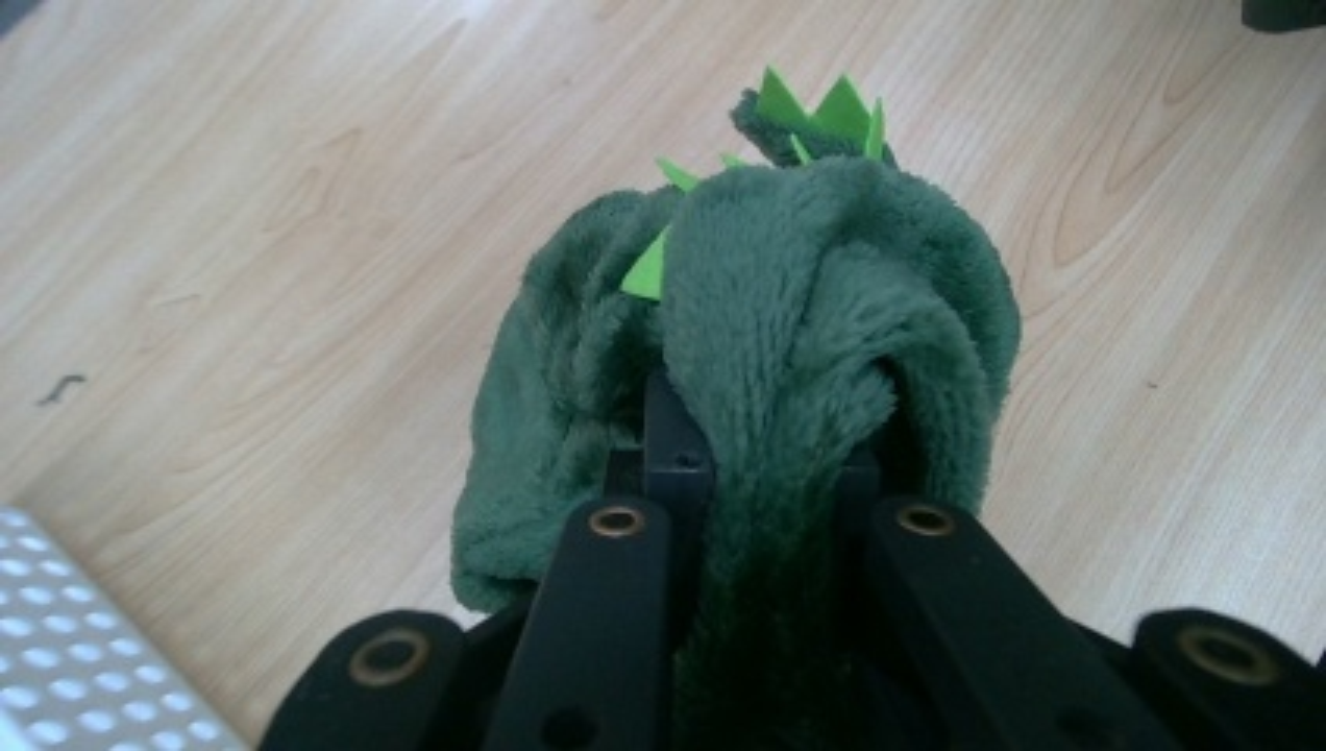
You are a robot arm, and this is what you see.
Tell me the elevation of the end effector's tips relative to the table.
13.8 centimeters

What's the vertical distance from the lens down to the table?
24.9 centimeters

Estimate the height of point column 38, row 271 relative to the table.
0.0 centimeters

